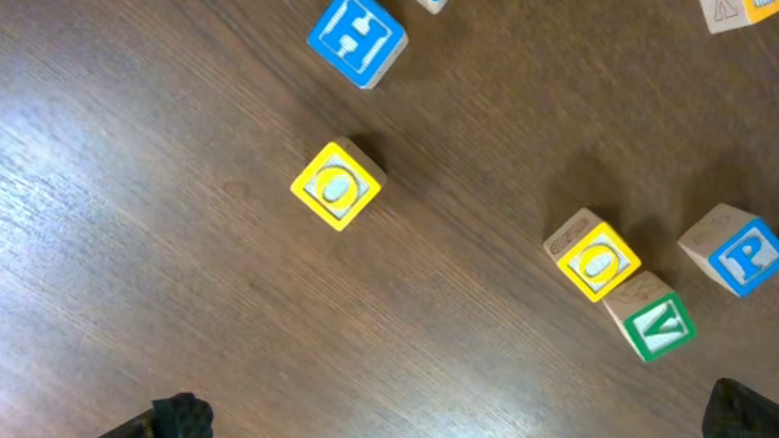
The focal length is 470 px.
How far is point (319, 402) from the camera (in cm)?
28.4
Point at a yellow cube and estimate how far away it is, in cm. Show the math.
Pixel: (341, 182)
Endpoints: (313, 159), (364, 205)
Apparent size = sqrt((364 - 313)**2 + (205 - 159)**2) = 69 px
True size ~ 3.0 cm
Distance from the camera = focal length * true size / apparent size = 470 * 3.0 / 69 = 20.4 cm
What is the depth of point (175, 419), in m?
0.08
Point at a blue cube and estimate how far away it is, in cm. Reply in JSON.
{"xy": [357, 37], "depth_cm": 19.4}
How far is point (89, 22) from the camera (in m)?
0.22
